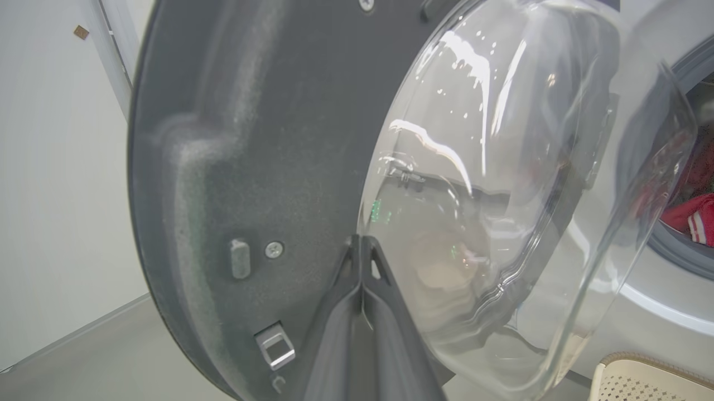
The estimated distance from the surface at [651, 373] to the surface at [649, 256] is 184 mm.
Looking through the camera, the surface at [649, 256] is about 334 mm away.
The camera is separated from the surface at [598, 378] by 392 mm.
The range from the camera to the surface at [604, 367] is 393 mm.
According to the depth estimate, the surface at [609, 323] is 384 mm from the camera.
